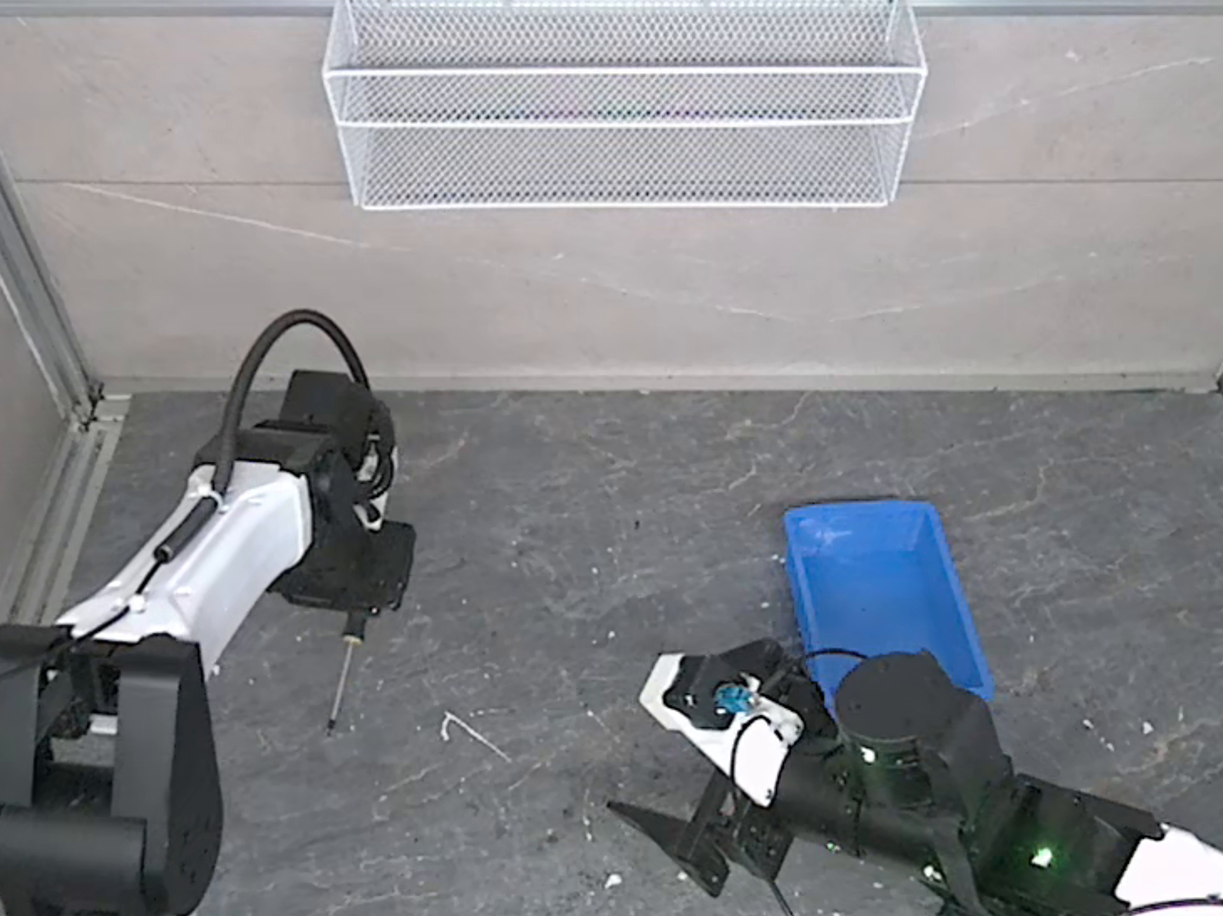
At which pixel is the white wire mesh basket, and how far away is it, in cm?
(706, 113), 90.1 cm
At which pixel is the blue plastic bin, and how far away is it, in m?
(882, 580), 1.076 m
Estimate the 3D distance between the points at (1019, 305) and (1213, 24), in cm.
30.7
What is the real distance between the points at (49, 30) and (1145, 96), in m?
0.904
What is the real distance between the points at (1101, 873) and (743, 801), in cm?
18.1
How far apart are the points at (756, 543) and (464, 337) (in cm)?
36.7
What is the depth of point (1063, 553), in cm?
110.7
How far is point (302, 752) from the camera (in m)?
0.978
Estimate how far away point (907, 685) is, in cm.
58.7
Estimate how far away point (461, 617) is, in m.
1.062
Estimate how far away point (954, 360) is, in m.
1.267
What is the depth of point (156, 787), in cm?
51.7
